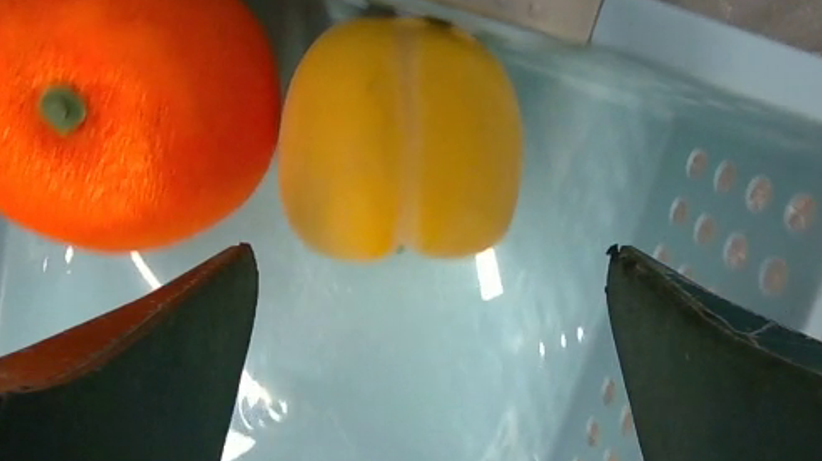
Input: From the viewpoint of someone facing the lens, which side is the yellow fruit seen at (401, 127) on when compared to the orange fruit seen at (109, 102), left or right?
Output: left
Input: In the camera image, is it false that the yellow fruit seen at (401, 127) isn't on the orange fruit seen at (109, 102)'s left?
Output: no
